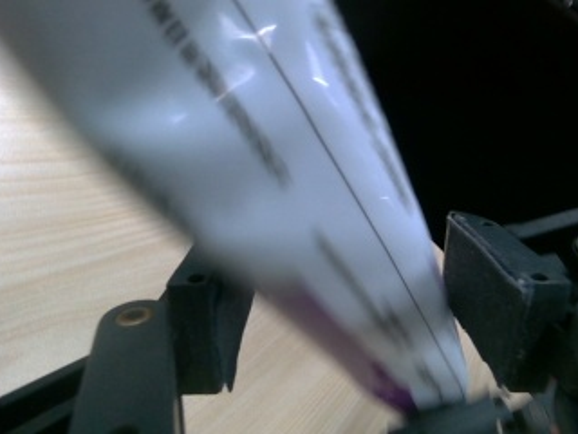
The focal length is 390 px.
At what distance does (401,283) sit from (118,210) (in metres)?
0.206

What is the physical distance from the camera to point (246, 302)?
0.290ft

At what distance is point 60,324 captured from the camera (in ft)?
0.595

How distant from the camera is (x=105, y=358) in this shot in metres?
0.060

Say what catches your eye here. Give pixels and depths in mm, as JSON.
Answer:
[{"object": "tube", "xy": [291, 181], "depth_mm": 71}]

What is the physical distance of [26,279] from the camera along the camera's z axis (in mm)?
188

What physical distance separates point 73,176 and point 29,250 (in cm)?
6.2

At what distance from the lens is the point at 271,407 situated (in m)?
0.207

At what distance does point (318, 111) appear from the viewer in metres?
0.068

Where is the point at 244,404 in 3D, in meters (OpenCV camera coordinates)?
(-0.022, 0.095, 0.201)

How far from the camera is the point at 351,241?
0.077 meters

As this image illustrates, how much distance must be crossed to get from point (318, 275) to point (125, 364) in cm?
3.7

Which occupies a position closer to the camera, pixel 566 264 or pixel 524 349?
pixel 524 349

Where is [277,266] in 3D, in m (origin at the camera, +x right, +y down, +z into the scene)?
(-0.002, 0.010, 0.076)

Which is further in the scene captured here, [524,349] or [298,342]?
[298,342]

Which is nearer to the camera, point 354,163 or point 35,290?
point 354,163

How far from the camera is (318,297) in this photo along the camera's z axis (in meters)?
0.080

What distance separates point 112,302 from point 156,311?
15.0 centimetres
